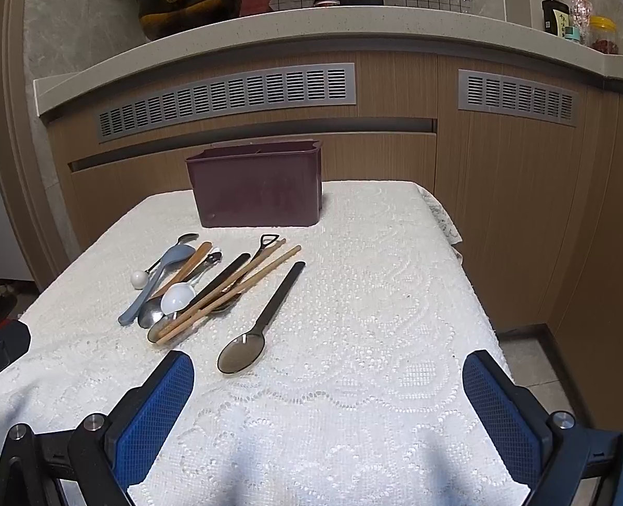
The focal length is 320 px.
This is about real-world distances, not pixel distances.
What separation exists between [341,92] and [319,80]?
46 millimetres

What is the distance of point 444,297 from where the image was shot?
0.283 m

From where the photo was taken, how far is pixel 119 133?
23.45 inches

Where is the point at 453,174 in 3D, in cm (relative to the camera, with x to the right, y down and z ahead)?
(27.8, -15.6, 57.2)

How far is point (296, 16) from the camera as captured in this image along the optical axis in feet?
1.441

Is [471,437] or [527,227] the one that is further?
[527,227]

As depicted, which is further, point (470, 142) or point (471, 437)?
point (470, 142)

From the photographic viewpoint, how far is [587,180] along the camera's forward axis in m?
0.519

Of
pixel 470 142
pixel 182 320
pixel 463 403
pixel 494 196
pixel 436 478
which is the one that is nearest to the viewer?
pixel 436 478

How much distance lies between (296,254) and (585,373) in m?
0.773

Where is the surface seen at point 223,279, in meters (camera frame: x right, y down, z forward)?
(-0.095, 0.028, 0.335)

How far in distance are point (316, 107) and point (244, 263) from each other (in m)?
0.342

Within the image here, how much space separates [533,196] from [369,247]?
18.35 inches

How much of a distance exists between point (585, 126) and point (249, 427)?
0.796 meters

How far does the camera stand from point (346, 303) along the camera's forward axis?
0.290 metres

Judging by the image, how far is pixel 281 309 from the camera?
0.950 ft

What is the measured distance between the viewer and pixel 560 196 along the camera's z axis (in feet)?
1.809

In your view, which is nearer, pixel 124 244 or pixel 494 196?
pixel 124 244

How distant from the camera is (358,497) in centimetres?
13.8

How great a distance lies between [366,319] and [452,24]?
0.514 metres

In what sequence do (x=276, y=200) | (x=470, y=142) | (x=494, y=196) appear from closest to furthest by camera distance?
(x=276, y=200) → (x=470, y=142) → (x=494, y=196)

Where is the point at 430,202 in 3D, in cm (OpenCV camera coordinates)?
(22.8, -9.9, 58.1)

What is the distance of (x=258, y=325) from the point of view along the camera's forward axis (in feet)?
0.869
